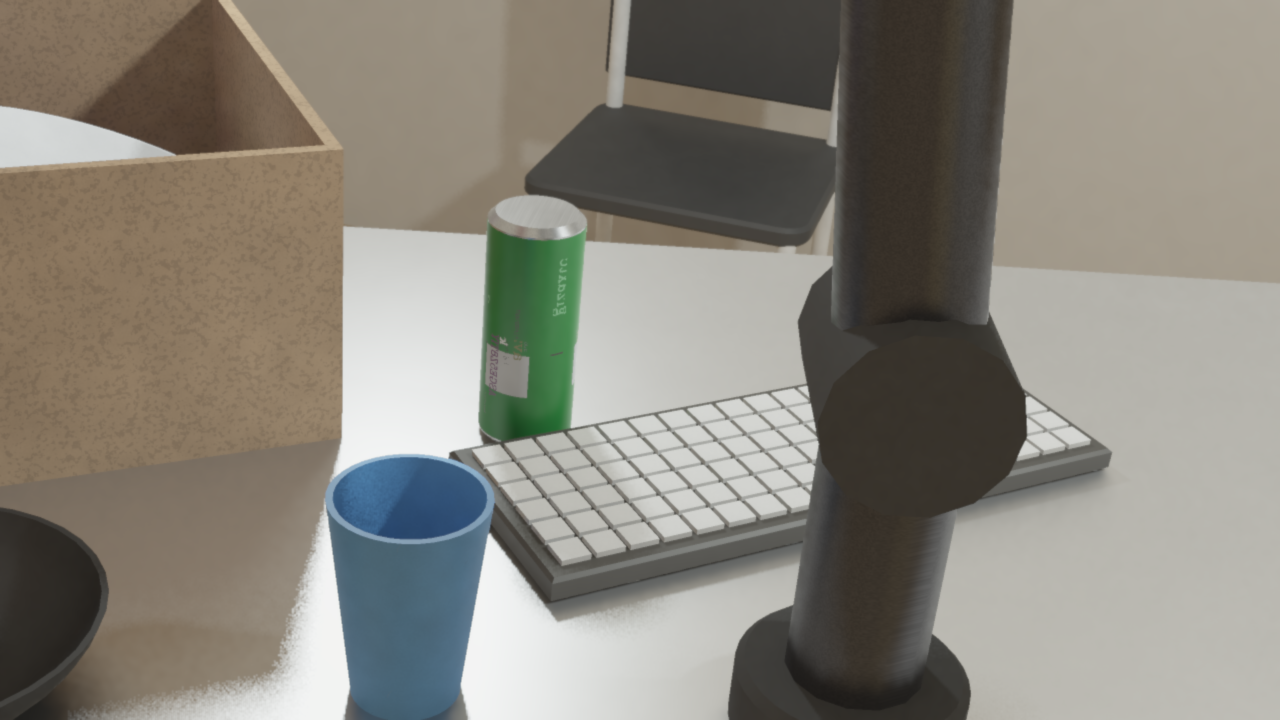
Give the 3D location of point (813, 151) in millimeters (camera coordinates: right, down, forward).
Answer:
(281, -337, 2682)

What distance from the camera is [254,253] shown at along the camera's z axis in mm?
848

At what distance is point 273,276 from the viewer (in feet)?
2.815

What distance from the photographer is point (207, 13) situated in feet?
3.531

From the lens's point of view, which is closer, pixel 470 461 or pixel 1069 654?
pixel 1069 654

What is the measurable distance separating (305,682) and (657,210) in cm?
173.5

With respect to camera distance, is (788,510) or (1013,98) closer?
(788,510)

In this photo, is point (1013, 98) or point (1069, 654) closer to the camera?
point (1069, 654)

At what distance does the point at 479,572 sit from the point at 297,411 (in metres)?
0.241

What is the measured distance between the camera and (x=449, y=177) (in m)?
3.290

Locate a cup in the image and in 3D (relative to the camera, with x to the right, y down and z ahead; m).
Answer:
(407, 581), at (-0.094, 0.090, 0.672)

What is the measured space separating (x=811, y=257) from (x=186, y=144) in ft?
1.451

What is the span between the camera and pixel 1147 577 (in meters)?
0.865

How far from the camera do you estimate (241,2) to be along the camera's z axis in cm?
325.3

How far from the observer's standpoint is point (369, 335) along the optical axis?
1032 mm

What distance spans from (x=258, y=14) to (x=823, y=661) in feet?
9.222

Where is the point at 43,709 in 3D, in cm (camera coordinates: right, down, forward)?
(-25.3, 14.8, 70.2)

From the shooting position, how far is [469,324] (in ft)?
3.467
